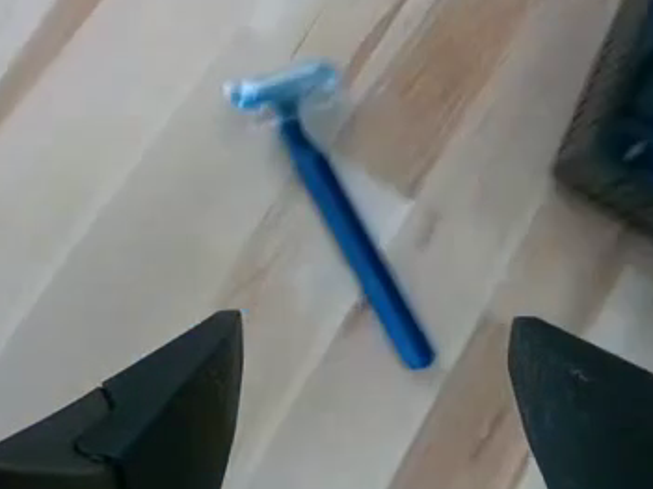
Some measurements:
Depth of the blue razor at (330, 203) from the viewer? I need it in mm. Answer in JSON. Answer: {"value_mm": 218}
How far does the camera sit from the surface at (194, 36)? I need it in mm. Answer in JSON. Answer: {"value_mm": 221}
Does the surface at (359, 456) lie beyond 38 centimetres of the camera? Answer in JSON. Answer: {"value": false}
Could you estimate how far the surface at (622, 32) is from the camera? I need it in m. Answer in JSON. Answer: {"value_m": 0.228}
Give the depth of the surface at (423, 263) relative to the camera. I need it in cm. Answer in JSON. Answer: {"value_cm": 22.8}
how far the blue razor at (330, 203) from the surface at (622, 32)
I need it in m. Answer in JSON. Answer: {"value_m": 0.129}
